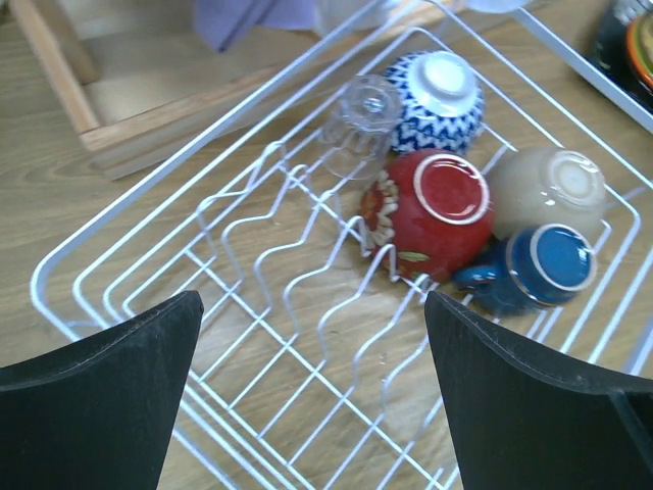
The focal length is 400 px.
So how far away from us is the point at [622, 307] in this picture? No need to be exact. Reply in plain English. Depth: 39 centimetres.
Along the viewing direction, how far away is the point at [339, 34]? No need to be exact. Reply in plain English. 29 centimetres, roughly.
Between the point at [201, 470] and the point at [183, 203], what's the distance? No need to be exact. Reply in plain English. Roughly 21 centimetres in a straight line.
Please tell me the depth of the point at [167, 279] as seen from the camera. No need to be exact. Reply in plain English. Somewhere near 33 centimetres.
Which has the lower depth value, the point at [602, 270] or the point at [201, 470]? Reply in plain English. The point at [201, 470] sits closer.
